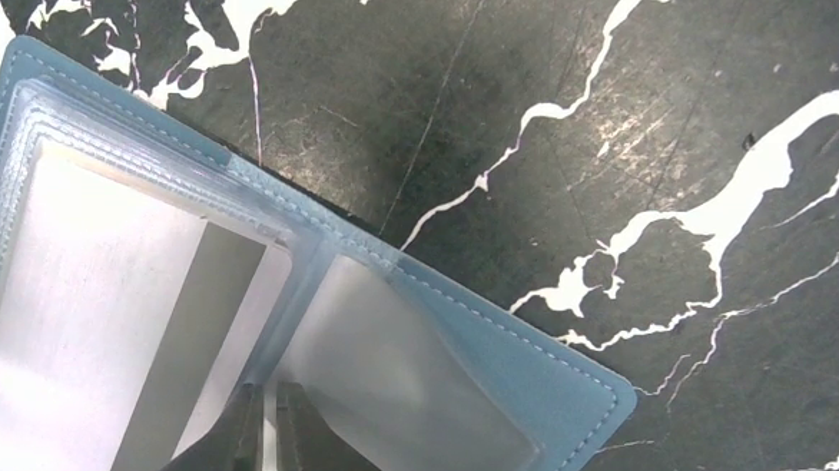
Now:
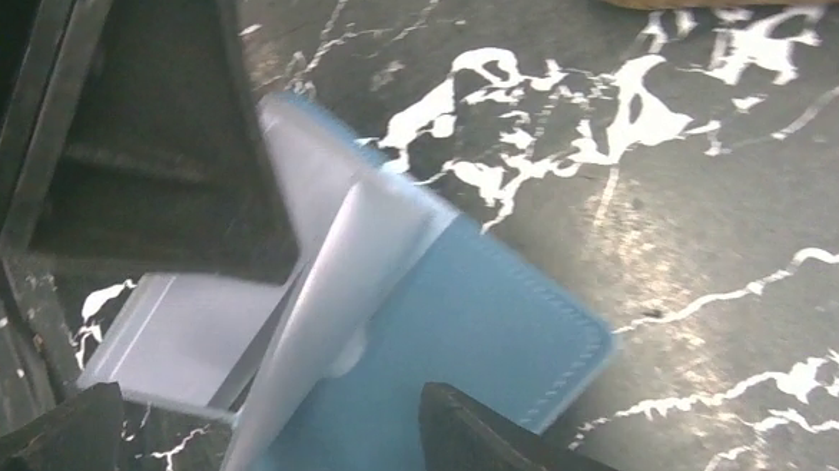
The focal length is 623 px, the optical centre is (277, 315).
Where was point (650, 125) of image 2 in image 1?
out of view
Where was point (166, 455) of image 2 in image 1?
out of view
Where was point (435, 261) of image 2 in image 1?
moved
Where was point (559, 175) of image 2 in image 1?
[187, 98]
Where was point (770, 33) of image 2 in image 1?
out of view
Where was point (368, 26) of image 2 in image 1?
out of view
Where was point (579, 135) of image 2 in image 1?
[188, 29]
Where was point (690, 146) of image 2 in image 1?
out of view
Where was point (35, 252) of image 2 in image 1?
moved
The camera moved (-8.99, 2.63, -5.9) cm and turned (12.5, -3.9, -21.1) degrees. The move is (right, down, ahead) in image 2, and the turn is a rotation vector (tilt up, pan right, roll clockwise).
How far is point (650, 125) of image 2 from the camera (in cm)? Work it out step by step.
In image 1: out of view, so can't triangulate
Depth by eye ≈ 19.2 cm
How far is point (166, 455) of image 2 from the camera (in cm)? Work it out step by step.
In image 1: out of view, so can't triangulate
Depth by eye ≈ 26.7 cm
